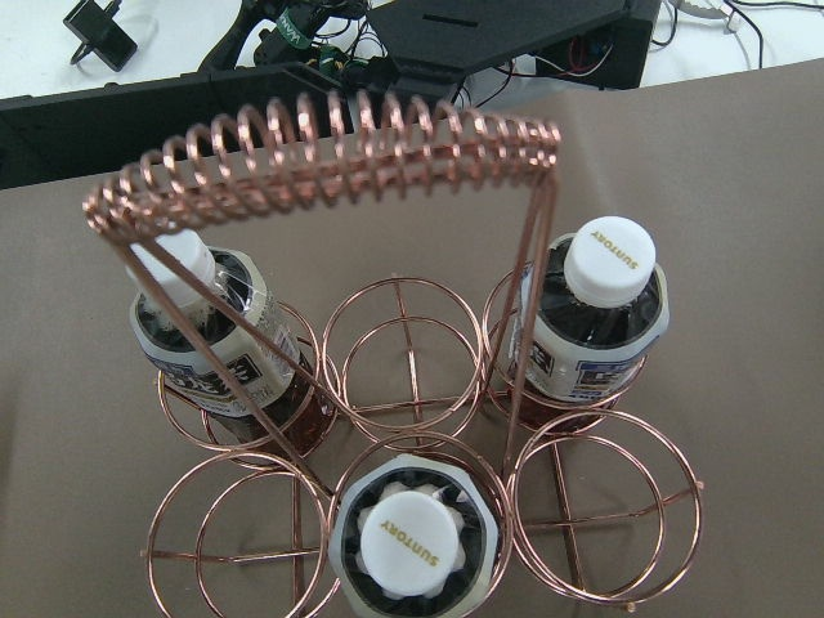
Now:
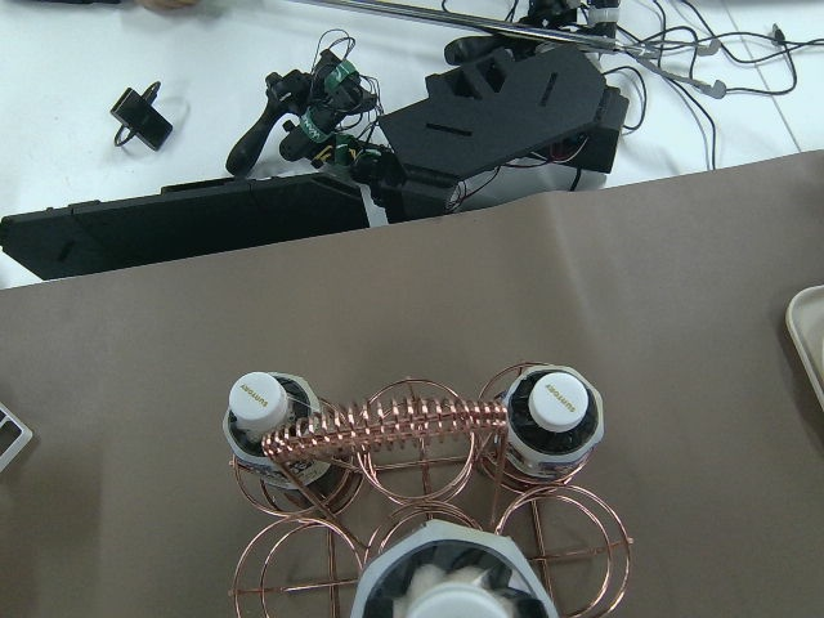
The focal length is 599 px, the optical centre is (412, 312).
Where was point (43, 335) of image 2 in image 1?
out of view
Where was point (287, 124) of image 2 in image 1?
[264, 32]
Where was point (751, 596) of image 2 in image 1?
out of view
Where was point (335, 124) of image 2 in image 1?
[317, 25]
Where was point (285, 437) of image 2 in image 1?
[137, 195]
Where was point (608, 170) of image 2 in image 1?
[636, 85]
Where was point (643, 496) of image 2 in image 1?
[694, 446]
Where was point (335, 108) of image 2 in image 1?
[317, 4]
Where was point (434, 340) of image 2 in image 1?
[431, 260]
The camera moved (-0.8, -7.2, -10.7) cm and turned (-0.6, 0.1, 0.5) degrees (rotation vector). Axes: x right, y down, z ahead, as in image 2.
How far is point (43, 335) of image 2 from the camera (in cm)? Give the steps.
Match in image 1: out of view, so can't triangulate
Estimated depth ≈ 60.7 cm
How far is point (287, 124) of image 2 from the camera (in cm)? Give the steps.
Match in image 1: (264, 32)
Lens distortion: small
Without the rotation = (264, 32) rotated by (0.6, -0.1, -0.5) degrees = (260, 26)
Disparity in y = 26 − 124 = -98 px
Pixels from centre = 26 − 312 = -286 px
Depth = (focal length × move down − pixels from centre × move ahead) / disparity = (599 × (-7.2) − (-286) × (-10.7)) / (-98) = (-4312.8 − 3060.2) / (-98) = -7373 / (-98) = 75.2 cm
